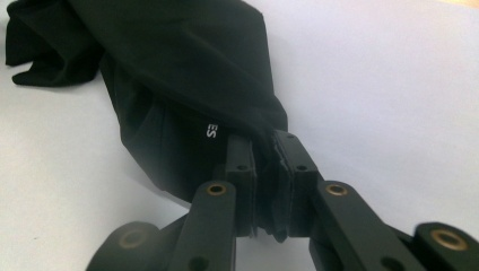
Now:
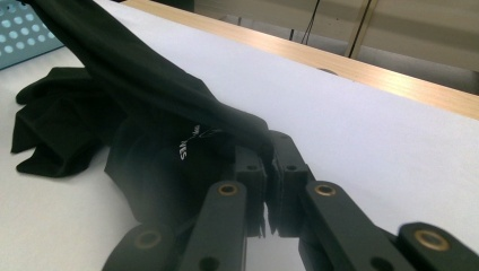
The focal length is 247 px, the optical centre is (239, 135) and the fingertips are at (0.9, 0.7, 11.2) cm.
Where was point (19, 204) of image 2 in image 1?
[19, 114]
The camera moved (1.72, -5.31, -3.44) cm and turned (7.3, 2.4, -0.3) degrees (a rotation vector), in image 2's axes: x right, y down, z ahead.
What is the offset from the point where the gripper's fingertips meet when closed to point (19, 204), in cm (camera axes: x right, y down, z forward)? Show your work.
In image 1: (19, 114)
Lens distortion: small
Corrected for the turn = (19, 114) rotated by (-7.3, -2.4, 0.3) degrees = (0, 144)
Shift in y = 144 − 204 = -60 px
Pixels from centre = 144 − 135 = 9 px
Depth = (focal length × move down − pixels from centre × move ahead) ÷ shift = (247 × (-5.31) − 9 × (-3.44)) ÷ (-60) = (-1311.57 − (-30.96)) ÷ (-60) = -1280.61 ÷ (-60) = 21.3 cm
Right of the camera ≈ -19.1 cm
Down from the camera ≈ 6.1 cm
From the fingertips = (right, down, depth) − fingertips = (-19.1, 6.1, 21.3) − (0.9, 0.7, 11.2) = (-20.0, 5.4, 10.1) cm
Would closing now pinch that exact spot? no
